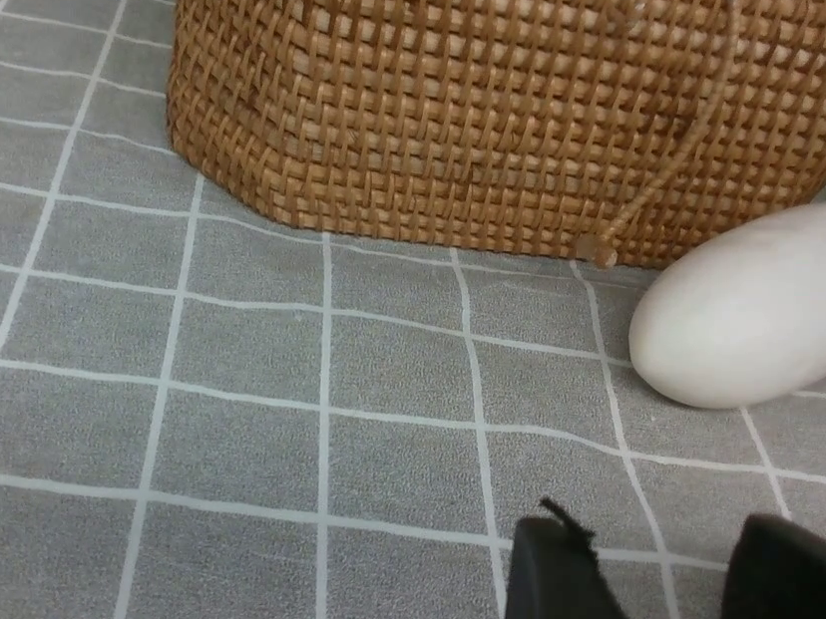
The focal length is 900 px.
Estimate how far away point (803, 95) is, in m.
0.302
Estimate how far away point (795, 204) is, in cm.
33.7
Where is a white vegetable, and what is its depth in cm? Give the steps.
Pixel: (793, 292)
Edge pixels: (738, 227), (806, 384)
Size in pixels = sqrt((806 - 738)^2 + (384 - 227)^2) = 171 px
Real size: about 5.5 cm
Distance = focal length * real size / size in pixels = 900 * 5.5 / 171 = 28.9 cm
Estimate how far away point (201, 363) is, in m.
0.273
